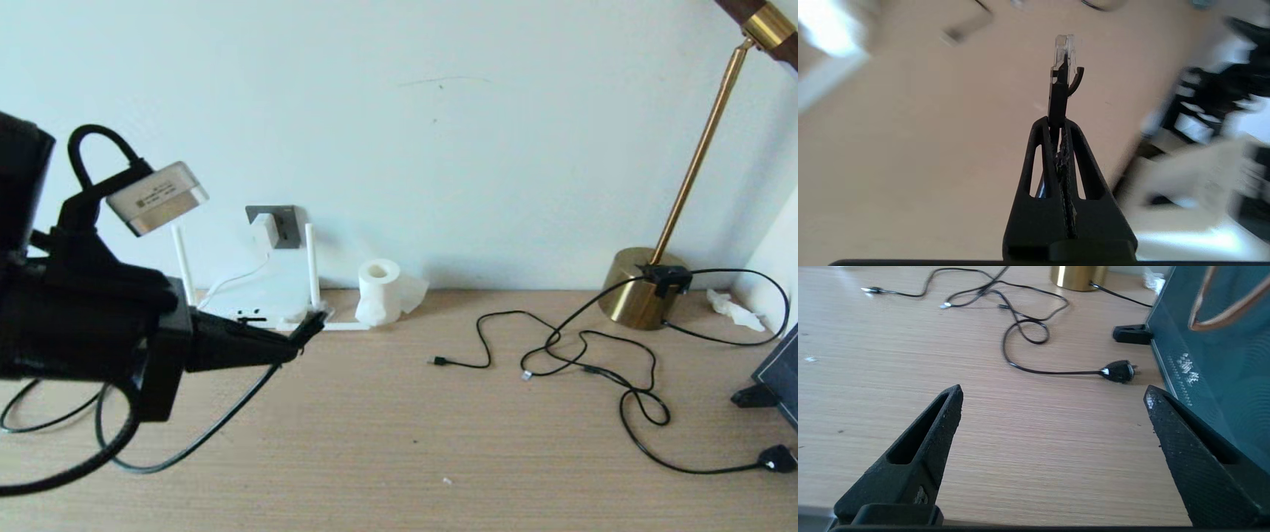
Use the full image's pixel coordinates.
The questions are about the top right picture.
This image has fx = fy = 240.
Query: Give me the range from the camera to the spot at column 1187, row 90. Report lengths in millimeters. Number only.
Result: 482
